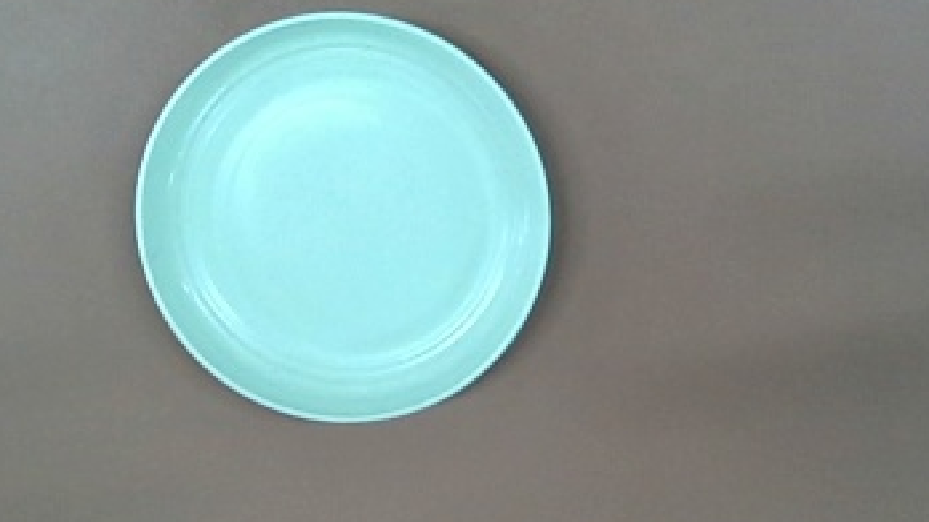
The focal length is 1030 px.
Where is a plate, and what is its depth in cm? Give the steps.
Position in the image: (342, 214)
Edges: (137, 218), (549, 218)
Apparent span = 549 - 137 = 412 px
True span ≈ 19.8 cm
Distance = focal length * true span / apparent span = 1030 * 19.8 / 412 = 49.5 cm
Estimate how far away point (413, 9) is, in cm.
49.3
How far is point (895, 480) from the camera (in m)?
0.543
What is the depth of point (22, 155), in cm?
51.3
